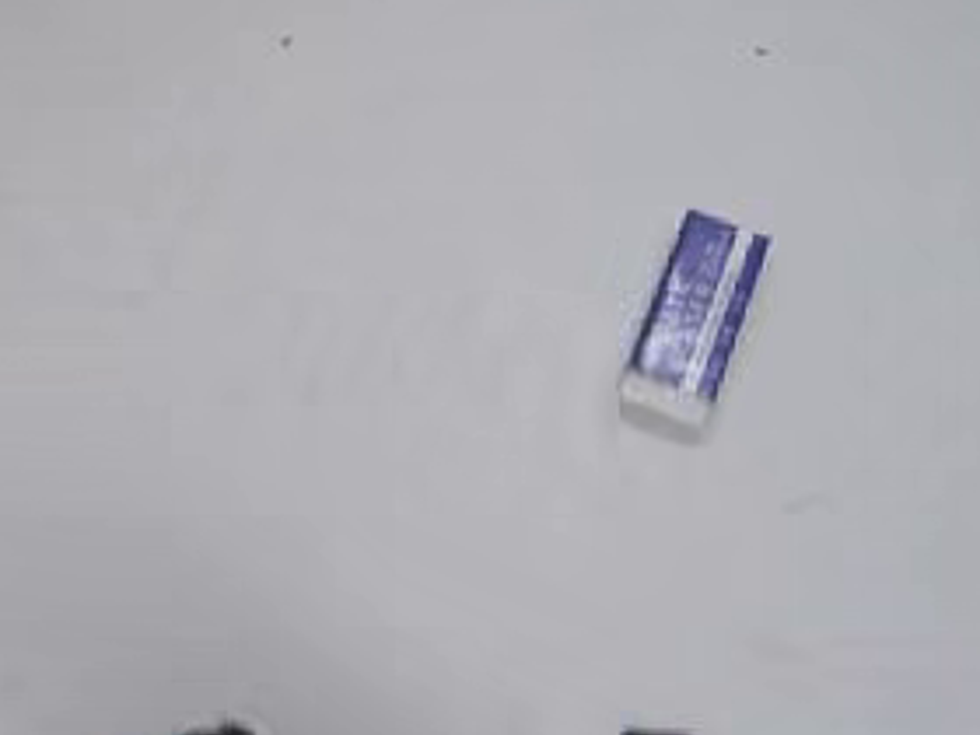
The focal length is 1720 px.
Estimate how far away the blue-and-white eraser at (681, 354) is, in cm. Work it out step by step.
True size ≈ 4.7 cm
Endpoints: (656, 426), (729, 225)
Size in pixels = √((729 - 656)² + (426 - 225)²) = 214 px
Distance = focal length · true size / size in pixels = 1720 · 4.7 / 214 = 37.8 cm
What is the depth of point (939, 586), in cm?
35.8
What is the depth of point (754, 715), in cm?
34.4
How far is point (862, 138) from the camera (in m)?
0.401
